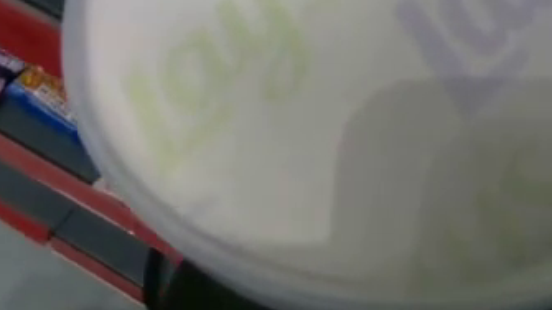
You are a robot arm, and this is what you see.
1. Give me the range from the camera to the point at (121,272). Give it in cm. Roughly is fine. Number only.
113
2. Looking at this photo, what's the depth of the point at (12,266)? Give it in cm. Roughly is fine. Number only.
124
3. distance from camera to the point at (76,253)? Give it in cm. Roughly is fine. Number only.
117
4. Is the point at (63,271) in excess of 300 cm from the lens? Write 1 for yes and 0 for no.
0
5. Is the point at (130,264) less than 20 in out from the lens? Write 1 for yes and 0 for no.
0
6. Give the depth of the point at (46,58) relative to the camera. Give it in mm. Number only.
382
